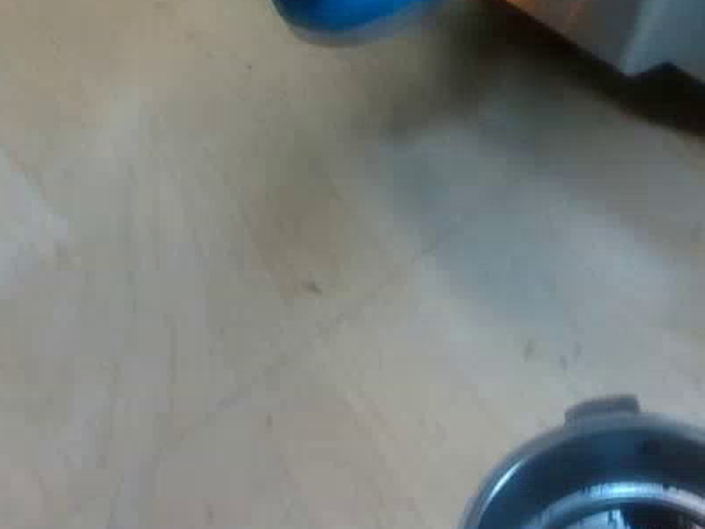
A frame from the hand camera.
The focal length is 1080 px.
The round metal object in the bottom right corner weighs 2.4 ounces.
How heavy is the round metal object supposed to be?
2.4 ounces
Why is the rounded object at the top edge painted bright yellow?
It isn't yellow; the rounded object at the top edge is blue.
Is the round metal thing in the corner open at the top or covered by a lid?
It is open at the top, so you can see inside it.
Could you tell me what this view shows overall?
It's a slightly blurry view looking down on a pale, scuffed surface that is mostly empty. Part of a round metal object sits in the bottom right corner, while a blue rounded thing and part of a grey object show along the top edge.
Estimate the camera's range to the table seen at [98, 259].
0.304 m
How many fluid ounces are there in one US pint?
There are 16 US fluid ounces in one US pint.
